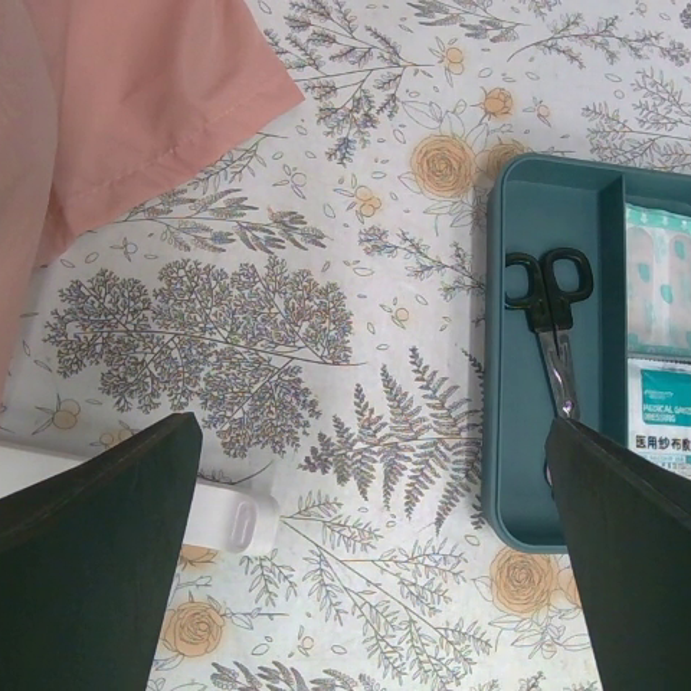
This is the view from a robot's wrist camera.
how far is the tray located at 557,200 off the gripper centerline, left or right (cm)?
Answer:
Centering the tool tip on the tray located at 557,200 calls for a sideways translation of 10.6 centimetres to the right.
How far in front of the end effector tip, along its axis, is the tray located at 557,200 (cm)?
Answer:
The axial distance from the jaws to the tray located at 557,200 is 22.8 centimetres.
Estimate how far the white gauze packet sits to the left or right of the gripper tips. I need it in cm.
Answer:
Taken left-right from the claw, the white gauze packet is located 16.7 centimetres to the right.
